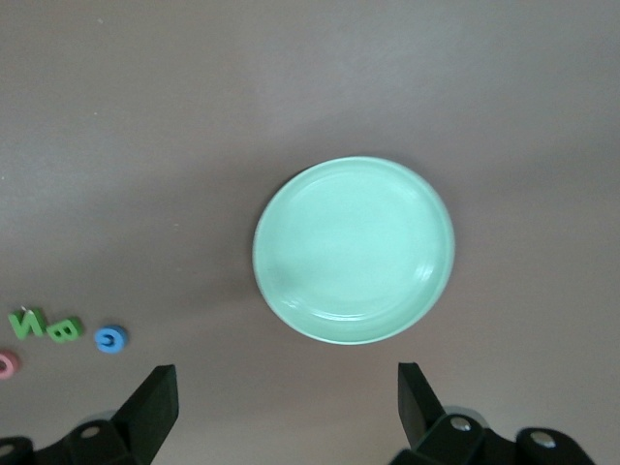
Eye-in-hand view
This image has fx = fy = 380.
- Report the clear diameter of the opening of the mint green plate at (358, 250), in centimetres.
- 19.0 centimetres
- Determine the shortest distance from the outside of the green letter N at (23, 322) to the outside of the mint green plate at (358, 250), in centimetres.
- 25.0 centimetres
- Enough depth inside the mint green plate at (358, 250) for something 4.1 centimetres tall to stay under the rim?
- No
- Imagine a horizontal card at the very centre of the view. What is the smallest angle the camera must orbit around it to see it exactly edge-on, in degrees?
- 74°
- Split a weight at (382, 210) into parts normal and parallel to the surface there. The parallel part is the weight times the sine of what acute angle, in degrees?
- 2°
